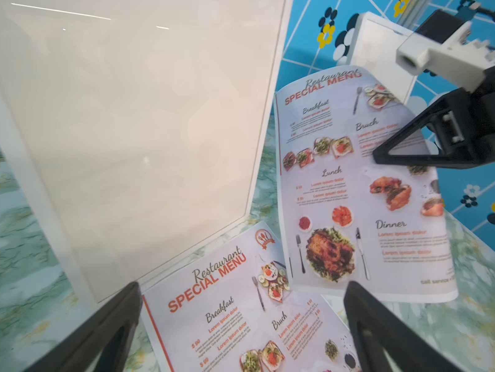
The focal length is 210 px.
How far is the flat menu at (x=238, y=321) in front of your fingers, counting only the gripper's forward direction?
approximately 8.6 centimeters
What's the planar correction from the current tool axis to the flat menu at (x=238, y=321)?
0.1 centimeters left, 17.3 centimeters down
